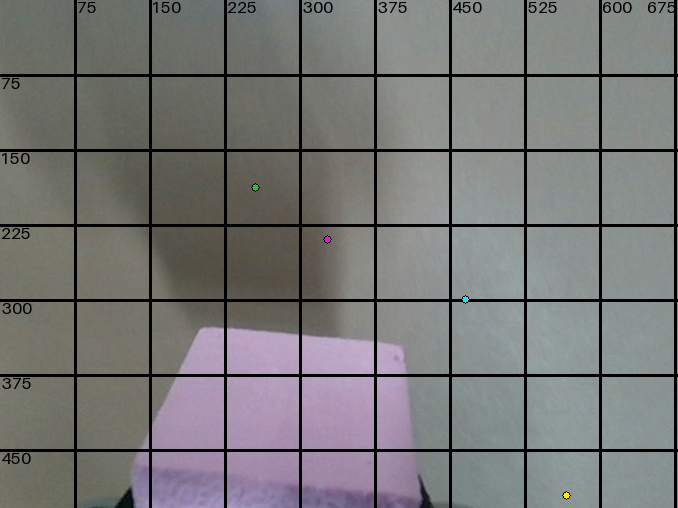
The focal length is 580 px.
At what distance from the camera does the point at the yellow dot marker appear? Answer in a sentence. Its depth is about 266mm.
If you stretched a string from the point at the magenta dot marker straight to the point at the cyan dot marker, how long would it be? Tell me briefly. Straight line: 63mm.
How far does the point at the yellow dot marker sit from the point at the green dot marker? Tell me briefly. Approximately 200mm.
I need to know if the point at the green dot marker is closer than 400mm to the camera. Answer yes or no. yes
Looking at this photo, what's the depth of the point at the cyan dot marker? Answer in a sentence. I'd estimate 240mm.
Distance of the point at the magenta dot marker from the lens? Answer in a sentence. That's 235mm.
